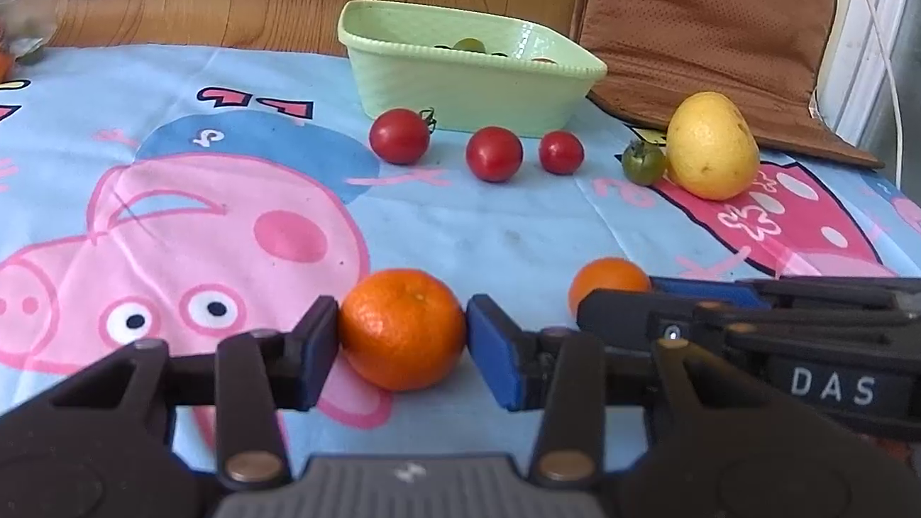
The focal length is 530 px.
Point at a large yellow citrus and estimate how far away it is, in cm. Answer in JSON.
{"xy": [711, 145], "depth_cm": 26.3}
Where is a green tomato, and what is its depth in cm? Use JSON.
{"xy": [643, 160], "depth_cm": 28.6}
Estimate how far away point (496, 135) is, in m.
0.267
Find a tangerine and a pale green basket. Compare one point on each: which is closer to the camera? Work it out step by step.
Tangerine: pixel (401, 319), depth: about 13.5 cm
Pale green basket: pixel (468, 99), depth: about 30.9 cm
Depths: 13.5 < 30.9
Closer to the camera: tangerine
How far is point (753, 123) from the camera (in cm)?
42.8
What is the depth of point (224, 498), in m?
0.054
